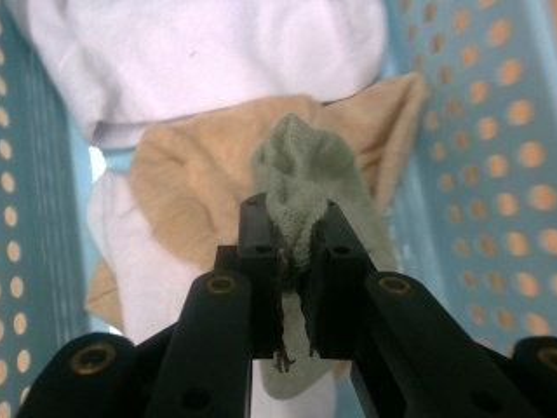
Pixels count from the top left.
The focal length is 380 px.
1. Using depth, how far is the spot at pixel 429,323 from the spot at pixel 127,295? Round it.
~5 in
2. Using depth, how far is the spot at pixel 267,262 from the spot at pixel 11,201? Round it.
~5 in
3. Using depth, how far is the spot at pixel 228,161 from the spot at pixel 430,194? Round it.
~4 in
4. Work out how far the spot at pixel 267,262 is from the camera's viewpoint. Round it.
~3 in
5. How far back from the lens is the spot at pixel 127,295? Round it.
~6 in
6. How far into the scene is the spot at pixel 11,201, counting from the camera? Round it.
~6 in
